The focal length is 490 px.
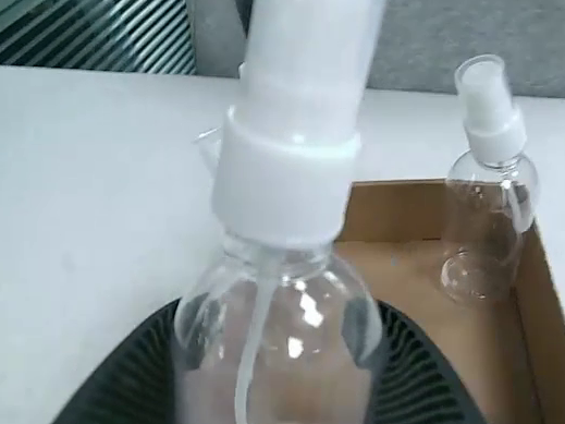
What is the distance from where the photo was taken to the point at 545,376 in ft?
0.79

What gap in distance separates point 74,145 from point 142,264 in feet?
0.60

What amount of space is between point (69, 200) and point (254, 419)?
37.3 centimetres

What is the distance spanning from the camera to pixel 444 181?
282mm

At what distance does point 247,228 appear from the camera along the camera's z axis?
9.0 centimetres

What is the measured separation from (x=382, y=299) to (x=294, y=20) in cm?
25.1

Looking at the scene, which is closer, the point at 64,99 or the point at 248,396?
the point at 248,396

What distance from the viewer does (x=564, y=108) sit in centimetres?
40.0

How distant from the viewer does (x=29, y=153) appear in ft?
1.58

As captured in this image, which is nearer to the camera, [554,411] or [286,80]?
[286,80]

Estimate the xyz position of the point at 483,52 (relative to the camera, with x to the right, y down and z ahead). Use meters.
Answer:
(0.161, -0.127, 0.394)

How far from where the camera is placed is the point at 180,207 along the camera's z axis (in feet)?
1.30

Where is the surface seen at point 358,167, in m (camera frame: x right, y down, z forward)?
(0.061, -0.036, 0.394)

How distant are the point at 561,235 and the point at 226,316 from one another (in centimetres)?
29.1

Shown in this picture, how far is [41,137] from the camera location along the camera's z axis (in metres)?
0.50

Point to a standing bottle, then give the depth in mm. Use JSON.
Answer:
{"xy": [489, 189], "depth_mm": 226}

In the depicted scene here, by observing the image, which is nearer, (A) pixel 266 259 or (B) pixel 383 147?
(A) pixel 266 259

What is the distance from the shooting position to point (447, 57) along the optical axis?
0.41m
